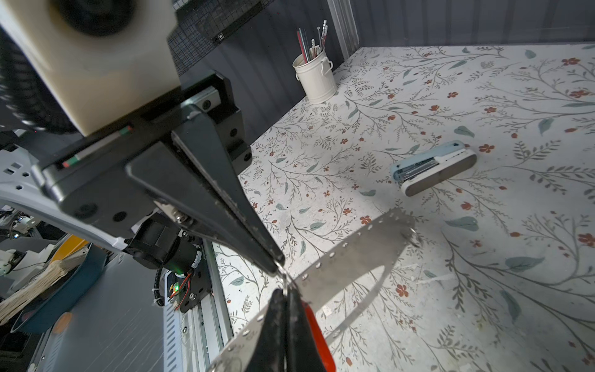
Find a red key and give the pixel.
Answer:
(318,338)

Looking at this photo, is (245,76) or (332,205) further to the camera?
(245,76)

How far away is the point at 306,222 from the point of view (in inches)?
15.37

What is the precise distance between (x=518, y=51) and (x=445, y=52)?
0.421 feet

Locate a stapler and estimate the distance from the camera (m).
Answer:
(434,168), 0.300 m

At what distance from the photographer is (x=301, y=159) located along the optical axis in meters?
0.513

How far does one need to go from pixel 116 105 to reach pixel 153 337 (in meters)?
0.477

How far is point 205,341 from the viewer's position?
0.348m

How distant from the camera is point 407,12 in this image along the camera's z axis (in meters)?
0.551

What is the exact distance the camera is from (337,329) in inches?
10.51

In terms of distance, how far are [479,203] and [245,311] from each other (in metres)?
0.370

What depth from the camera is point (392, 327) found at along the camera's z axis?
0.242 metres

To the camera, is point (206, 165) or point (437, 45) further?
point (437, 45)

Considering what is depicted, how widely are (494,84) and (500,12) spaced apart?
0.172 m

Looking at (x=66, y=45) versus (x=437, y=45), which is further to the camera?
(x=437, y=45)

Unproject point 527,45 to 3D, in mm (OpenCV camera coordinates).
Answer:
(440, -232, 380)

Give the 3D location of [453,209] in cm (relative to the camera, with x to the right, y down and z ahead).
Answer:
(22.7, 3.6, 28.3)

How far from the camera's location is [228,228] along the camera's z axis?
95mm

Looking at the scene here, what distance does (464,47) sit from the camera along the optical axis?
460mm
